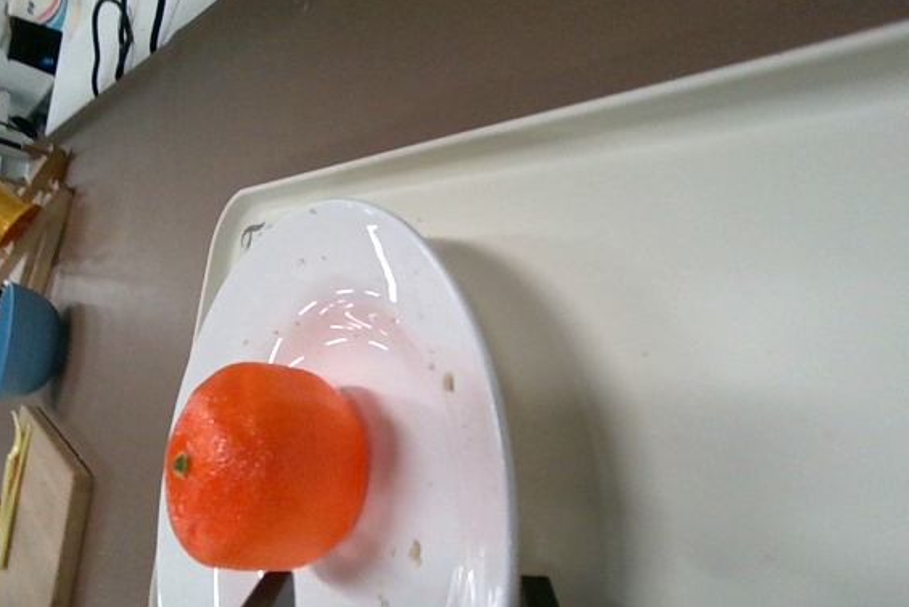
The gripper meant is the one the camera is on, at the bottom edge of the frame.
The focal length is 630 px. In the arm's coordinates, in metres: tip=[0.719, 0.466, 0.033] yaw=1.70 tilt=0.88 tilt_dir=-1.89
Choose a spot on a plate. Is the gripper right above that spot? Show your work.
Plate: at (340, 295)
Going straight down, the gripper lands at: (455, 599)
Gap right in the picture ≈ -0.048 m
Gap up in the picture ≈ 0.102 m
Picture right, in the arm's axes = (cos(yaw), sin(yaw)) = (cos(1.70), sin(1.70)) = (-0.129, 0.992)
Picture up, in the arm's axes = (-sin(yaw), cos(yaw)) = (-0.992, -0.129)
Move = gap right · picture right + gap up · picture up = -0.048 · (-0.129, 0.992) + 0.102 · (-0.992, -0.129) = (-0.095, -0.061) m
New position = tip + move = (0.719, 0.466) + (-0.095, -0.061) = (0.624, 0.405) m
Length of the move = √((-0.095)² + (-0.061)²) = 0.113 m
Lined up (within 0.02 m)? 0.113 ≥ 0.02, so no
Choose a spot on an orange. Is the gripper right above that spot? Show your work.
Orange: at (264, 472)
Going straight down, the gripper lands at: (455, 599)
Gap right in the picture ≈ -0.040 m
Gap up in the picture ≈ 0.036 m
Picture right, in the arm's axes = (cos(yaw), sin(yaw)) = (cos(1.70), sin(1.70)) = (-0.129, 0.992)
Picture up, in the arm's axes = (-sin(yaw), cos(yaw)) = (-0.992, -0.129)
Move = gap right · picture right + gap up · picture up = -0.040 · (-0.129, 0.992) + 0.036 · (-0.992, -0.129) = (-0.031, -0.044) m
New position = tip + move = (0.719, 0.466) + (-0.031, -0.044) = (0.688, 0.422) m
Length of the move = √((-0.031)² + (-0.044)²) = 0.054 m
Lined up (within 0.02 m)? 0.054 ≥ 0.02, so no
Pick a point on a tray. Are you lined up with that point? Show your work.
Tray: at (705, 264)
Going straight down, the gripper lands at: (455, 599)
Gap right in the picture ≈ 0.076 m
Gap up in the picture ≈ 0.080 m
Picture right, in the arm's axes = (cos(yaw), sin(yaw)) = (cos(1.70), sin(1.70)) = (-0.129, 0.992)
Picture up, in the arm's axes = (-sin(yaw), cos(yaw)) = (-0.992, -0.129)
Move = gap right · picture right + gap up · picture up = 0.076 · (-0.129, 0.992) + 0.080 · (-0.992, -0.129) = (-0.089, 0.065) m
New position = tip + move = (0.719, 0.466) + (-0.089, 0.065) = (0.630, 0.531) m
Length of the move = √((-0.089)² + 0.065²) = 0.110 m
Lined up (within 0.02 m)? 0.110 ≥ 0.02, so no
